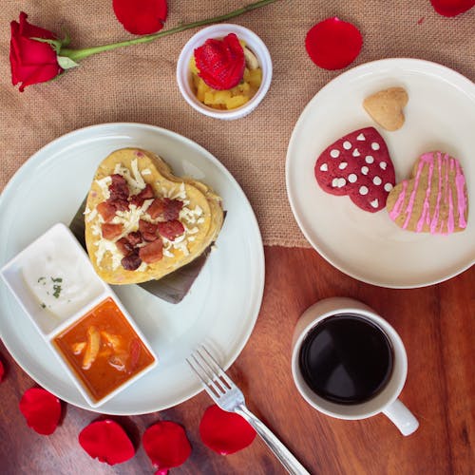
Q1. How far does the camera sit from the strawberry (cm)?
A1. 61.1 centimeters

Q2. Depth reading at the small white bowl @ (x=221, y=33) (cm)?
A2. 64.8 centimeters

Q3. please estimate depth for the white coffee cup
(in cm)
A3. 61.9 centimeters

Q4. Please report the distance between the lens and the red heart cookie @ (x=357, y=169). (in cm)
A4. 63.7 centimeters

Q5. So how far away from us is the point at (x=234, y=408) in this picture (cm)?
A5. 65.7 centimeters

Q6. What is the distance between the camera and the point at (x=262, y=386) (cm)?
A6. 67.8 centimeters

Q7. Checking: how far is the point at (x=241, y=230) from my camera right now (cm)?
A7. 65.1 centimeters

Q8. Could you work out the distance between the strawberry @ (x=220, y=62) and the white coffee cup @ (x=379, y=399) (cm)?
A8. 29.5 centimeters

